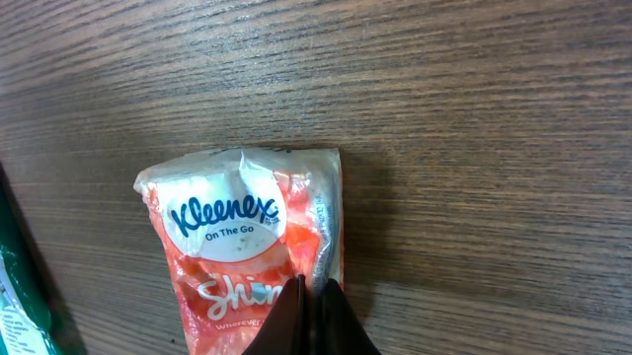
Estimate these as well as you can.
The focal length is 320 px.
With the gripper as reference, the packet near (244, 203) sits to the left.
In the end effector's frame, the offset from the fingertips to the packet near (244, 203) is 0.8 inches left, 1.1 inches up and 0.3 inches forward.
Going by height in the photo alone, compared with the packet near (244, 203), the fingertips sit lower.
